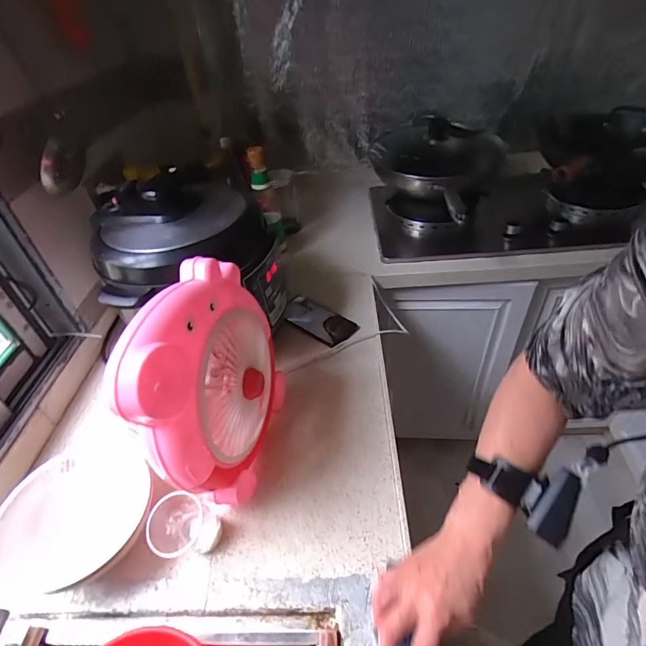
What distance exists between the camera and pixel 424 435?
1.365 metres

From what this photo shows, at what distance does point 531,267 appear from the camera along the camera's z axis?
899 mm

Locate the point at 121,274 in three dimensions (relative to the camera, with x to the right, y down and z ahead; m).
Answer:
(-0.285, -0.069, 0.556)

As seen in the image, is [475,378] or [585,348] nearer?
[585,348]

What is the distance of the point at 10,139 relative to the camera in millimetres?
606

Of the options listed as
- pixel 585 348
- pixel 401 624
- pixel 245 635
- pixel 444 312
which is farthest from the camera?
pixel 444 312

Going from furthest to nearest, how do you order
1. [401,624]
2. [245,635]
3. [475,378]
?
1. [475,378]
2. [245,635]
3. [401,624]

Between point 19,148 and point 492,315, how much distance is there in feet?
3.361

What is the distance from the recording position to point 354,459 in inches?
22.05

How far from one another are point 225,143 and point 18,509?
0.824 meters

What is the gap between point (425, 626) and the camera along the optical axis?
0.365m

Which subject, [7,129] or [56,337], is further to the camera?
[56,337]

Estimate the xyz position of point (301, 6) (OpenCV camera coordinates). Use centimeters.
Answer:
(-6.4, -92.9, 115.0)

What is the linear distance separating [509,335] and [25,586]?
41.84 inches

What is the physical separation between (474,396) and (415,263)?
0.509 m

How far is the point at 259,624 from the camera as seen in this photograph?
0.425 metres

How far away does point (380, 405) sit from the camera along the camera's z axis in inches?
24.28

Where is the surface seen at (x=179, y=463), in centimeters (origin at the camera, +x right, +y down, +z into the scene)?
(-14.3, 14.1, 39.2)

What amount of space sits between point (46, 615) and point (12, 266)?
508 millimetres

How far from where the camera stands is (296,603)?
0.435 metres

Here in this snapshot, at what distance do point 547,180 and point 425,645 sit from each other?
3.892ft

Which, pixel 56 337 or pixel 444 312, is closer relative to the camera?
pixel 56 337

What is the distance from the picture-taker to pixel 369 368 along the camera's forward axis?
2.229ft
